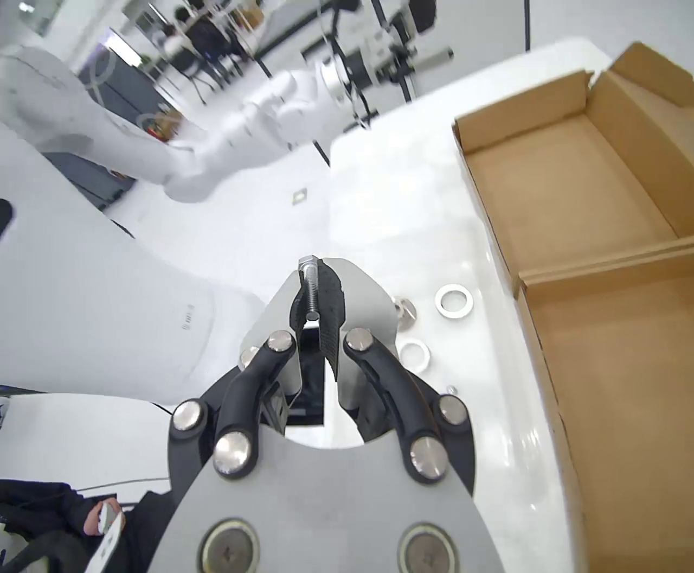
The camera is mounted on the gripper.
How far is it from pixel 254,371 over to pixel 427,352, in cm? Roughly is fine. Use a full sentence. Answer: The distance of pixel 254,371 from pixel 427,352 is about 33 centimeters.
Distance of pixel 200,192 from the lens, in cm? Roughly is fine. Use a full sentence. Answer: The camera is separated from pixel 200,192 by 55 centimeters.
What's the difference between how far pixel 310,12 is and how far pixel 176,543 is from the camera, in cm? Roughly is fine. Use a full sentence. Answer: From the viewpoint, pixel 310,12 is farther than pixel 176,543 by approximately 56 centimeters.
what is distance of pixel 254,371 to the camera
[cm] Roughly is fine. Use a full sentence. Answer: Pixel 254,371 sits 8 centimeters from the camera.
